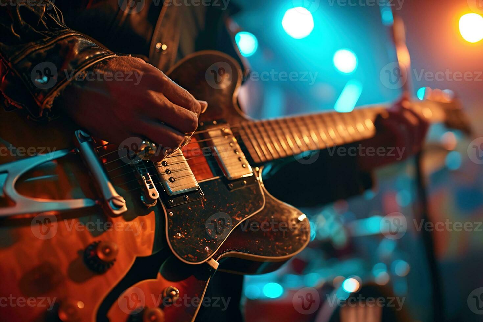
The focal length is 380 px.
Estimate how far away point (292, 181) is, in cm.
63.9
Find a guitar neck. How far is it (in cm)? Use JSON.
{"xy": [319, 130], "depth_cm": 61.7}
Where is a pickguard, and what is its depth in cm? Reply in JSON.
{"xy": [209, 219], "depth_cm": 41.7}
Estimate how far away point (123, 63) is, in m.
0.368
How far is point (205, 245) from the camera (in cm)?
40.0
